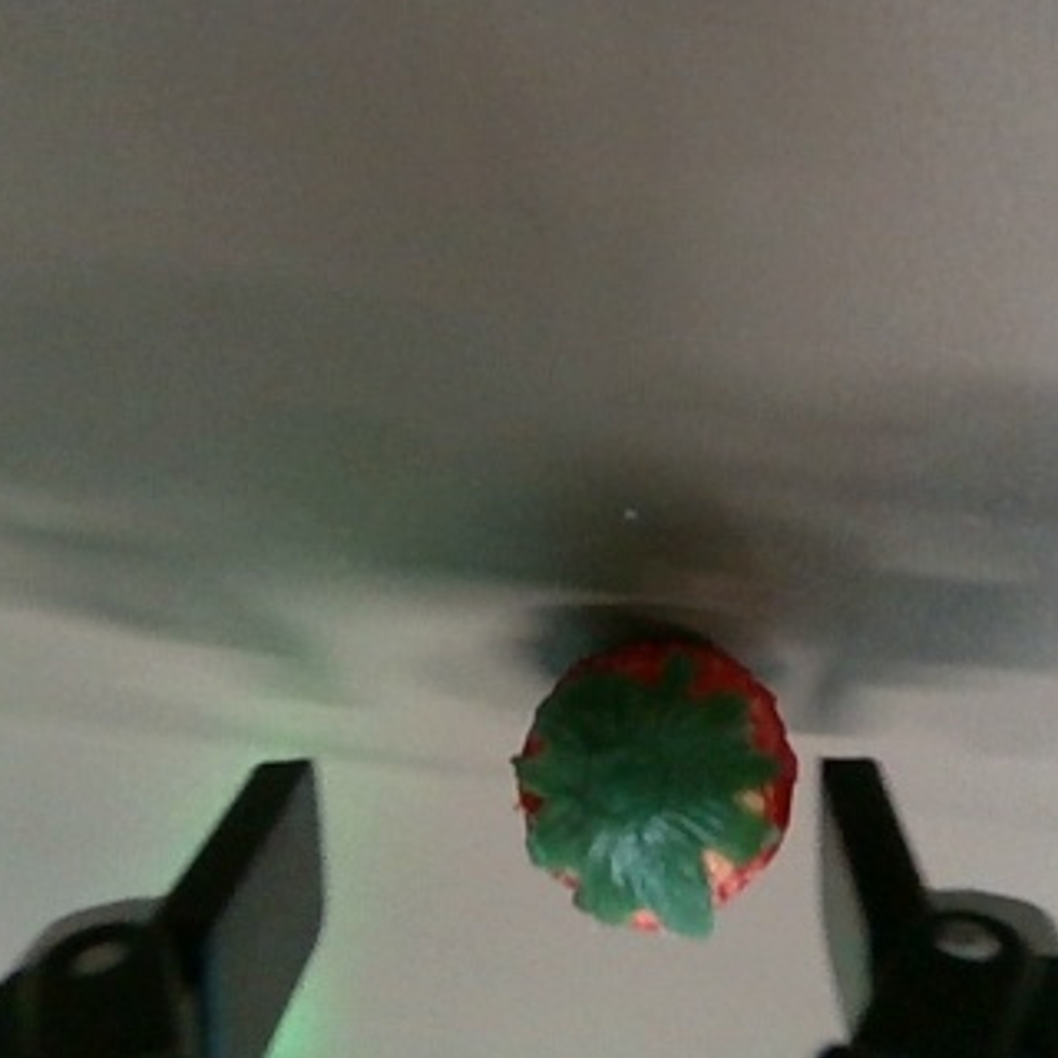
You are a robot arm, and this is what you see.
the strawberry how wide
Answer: 0.030 m.
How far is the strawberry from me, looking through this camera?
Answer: 0.135 m.
